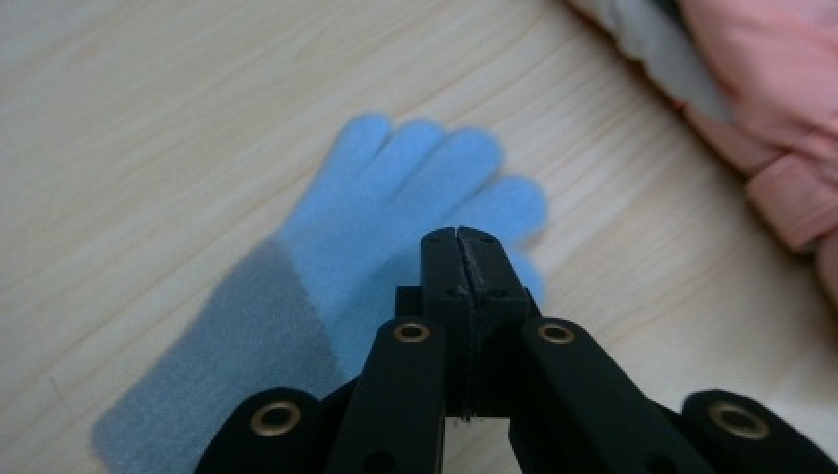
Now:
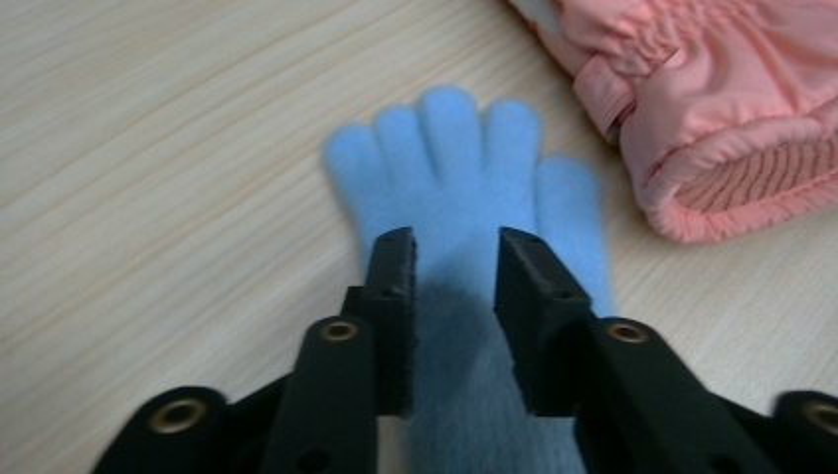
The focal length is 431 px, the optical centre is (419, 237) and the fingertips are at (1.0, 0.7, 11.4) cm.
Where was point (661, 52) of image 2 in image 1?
out of view
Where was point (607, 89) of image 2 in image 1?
[808, 198]
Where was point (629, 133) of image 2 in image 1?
[835, 253]
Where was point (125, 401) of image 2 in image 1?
out of view
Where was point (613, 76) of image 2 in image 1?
[819, 183]
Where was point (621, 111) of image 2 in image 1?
[831, 228]
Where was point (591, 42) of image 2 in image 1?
[785, 139]
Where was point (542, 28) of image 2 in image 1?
[696, 110]
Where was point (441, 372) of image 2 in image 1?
out of view
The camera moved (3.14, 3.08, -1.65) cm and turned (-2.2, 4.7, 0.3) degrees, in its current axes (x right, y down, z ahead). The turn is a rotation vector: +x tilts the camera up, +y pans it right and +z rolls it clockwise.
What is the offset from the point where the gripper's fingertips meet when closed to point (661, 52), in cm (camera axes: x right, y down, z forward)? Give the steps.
Match in image 1: out of view, so can't triangulate
Estimated depth ≈ 11.9 cm
Right of the camera = (x − centre x) × depth / focal length = (661 − 419) × 11.9 / 431 = 6.7 cm
Down from the camera = (y − centre y) × depth / focal length = (52 − 237) × 11.9 / 431 = -5.1 cm
From the fingertips = (right, down, depth) − fingertips = (6.7, -5.1, 11.9) − (1.0, 0.7, 11.4) = (5.7, -5.8, 0.5) cm
Would closing now pinch that exact spot? no
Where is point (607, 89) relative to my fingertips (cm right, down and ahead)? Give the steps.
Match in image 1: (808, 198)
Lens distortion: small
Without the rotation = (808, 198) rotated by (2.2, -4.7, -0.3) degrees = (749, 183)
Parallax in x = 749 − 607 = 142 px
Pixels from centre = 749 − 419 = 330 px
Depth = (focal length × move right − pixels from centre × move ahead) / parallax = (431 × 3.14 − 330 × (-1.65)) / 142 = (1353.34 − (-544.5)) / 142 = 1897.84 / 142 = 13.4 cm
Right of the camera = (x − centre x) × depth / focal length = (607 − 419) × 13.4 / 431 = 5.8 cm
Down from the camera = (y − centre y) × depth / focal length = (89 − 237) × 13.4 / 431 = -4.6 cm
From the fingertips = (right, down, depth) − fingertips = (5.8, -4.6, 13.4) − (1.0, 0.7, 11.4) = (4.8, -5.3, 2.0) cm
Would closing now pinch that exact spot? no
